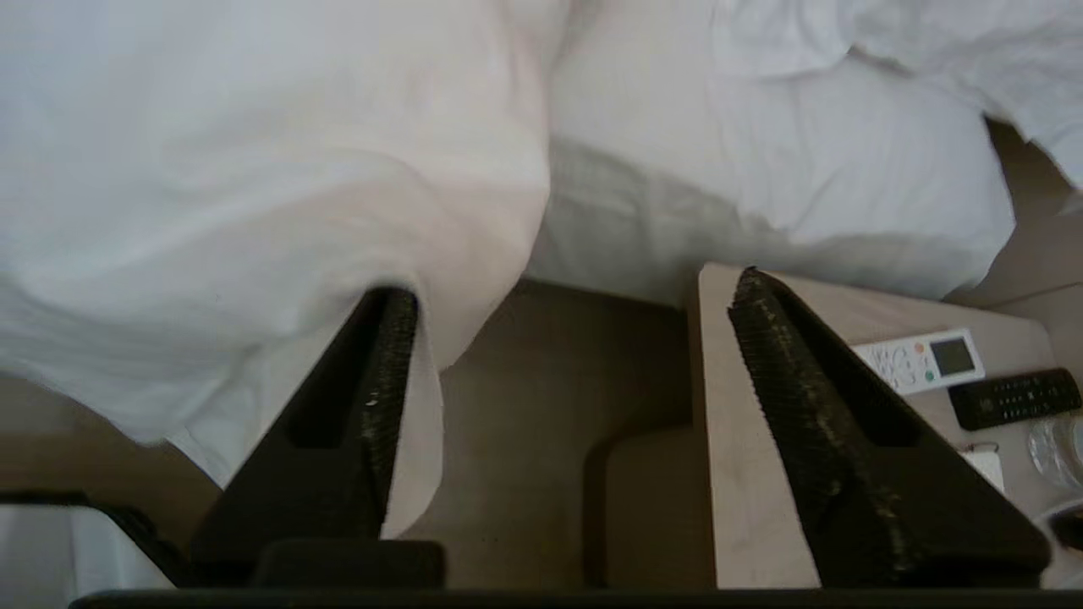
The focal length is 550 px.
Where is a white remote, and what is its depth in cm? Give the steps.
Pixel: (923, 362)
Edge pixels: (914, 336), (923, 390)
Size in the image = √((923 - 914)² + (390 - 336)²) = 55 px
Physical size ≈ 5.1 cm
Depth = focal length · physical size / size in the image = 550 · 5.1 / 55 = 51.0 cm
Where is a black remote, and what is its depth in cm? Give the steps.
Pixel: (994, 403)
Edge pixels: (1011, 376), (1020, 419)
Size in the image = √((1020 - 1011)² + (419 - 376)²) = 44 px
Physical size ≈ 4.2 cm
Depth = focal length · physical size / size in the image = 550 · 4.2 / 44 = 52.5 cm
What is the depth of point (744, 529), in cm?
41.7
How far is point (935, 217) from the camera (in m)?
0.526
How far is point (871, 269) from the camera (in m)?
0.559
